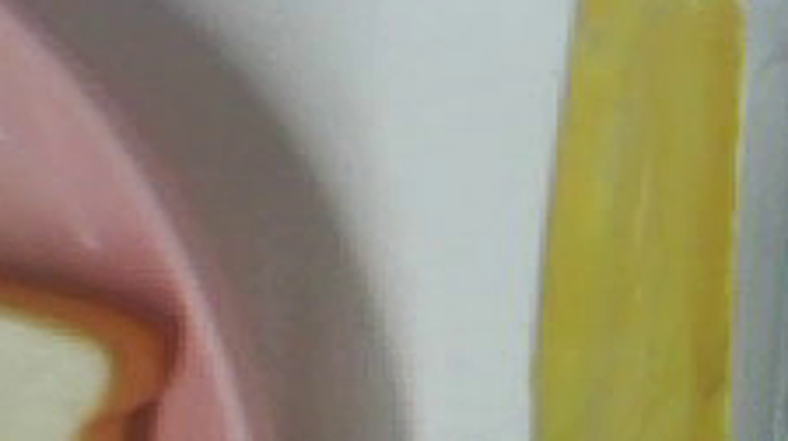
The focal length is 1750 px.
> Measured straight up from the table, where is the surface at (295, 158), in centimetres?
0.0cm
